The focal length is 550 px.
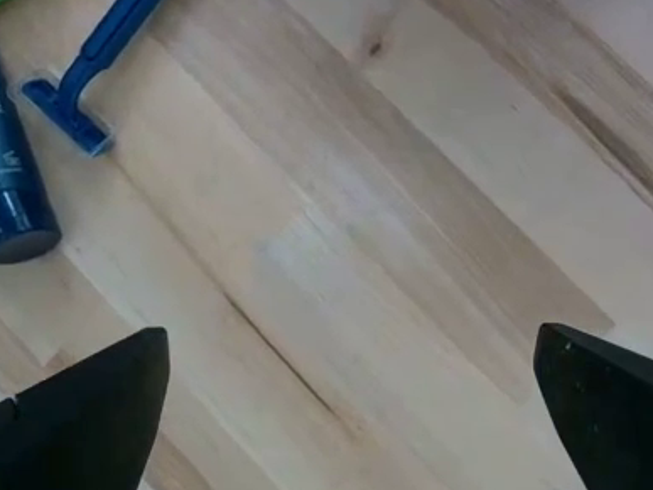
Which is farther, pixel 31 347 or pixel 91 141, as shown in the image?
pixel 31 347

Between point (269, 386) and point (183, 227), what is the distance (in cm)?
7.0

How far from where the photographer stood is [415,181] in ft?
0.635

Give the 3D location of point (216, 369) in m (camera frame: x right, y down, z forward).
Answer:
(-0.043, 0.049, 0.214)

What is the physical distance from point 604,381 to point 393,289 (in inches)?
4.27

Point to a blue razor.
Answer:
(113,46)

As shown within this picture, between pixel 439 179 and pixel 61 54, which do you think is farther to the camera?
pixel 61 54

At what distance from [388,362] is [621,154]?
104mm

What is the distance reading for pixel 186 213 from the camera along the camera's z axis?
0.212m

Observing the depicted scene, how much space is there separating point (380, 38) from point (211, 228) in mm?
92

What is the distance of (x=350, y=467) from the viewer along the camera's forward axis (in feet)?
0.677

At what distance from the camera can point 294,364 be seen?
8.17 inches

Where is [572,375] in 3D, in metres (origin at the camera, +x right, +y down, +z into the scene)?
(0.045, 0.024, 0.101)

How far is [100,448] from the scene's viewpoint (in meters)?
0.077

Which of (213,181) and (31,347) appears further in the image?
(31,347)

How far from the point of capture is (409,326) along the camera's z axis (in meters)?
0.198

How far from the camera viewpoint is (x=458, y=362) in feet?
0.641

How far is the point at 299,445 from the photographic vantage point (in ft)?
0.688
